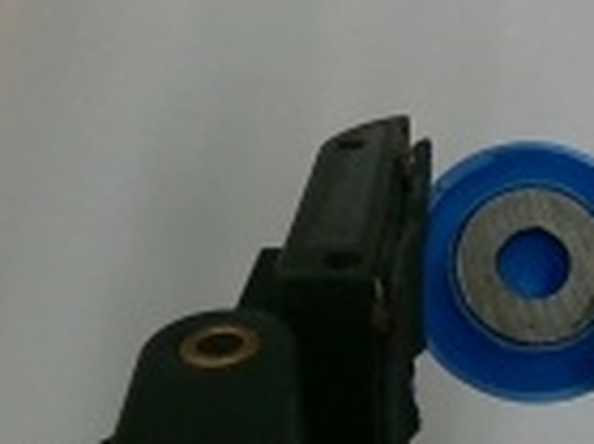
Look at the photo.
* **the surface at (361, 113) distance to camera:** 25.6 centimetres.
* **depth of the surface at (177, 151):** 26.6 centimetres.
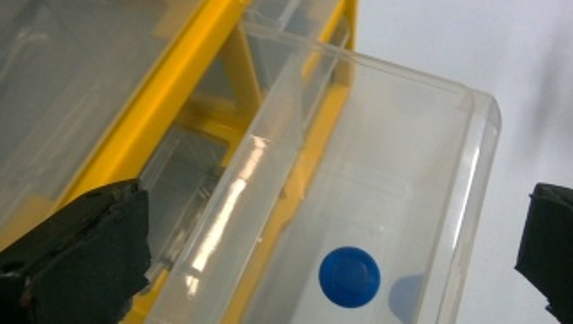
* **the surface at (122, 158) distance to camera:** 11.4 centimetres.
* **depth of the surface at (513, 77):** 36.8 centimetres.
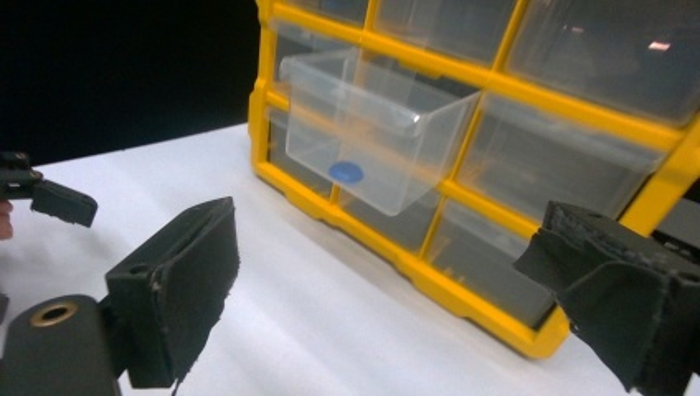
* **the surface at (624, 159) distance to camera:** 22.5 centimetres.
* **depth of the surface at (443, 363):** 29.9 centimetres.
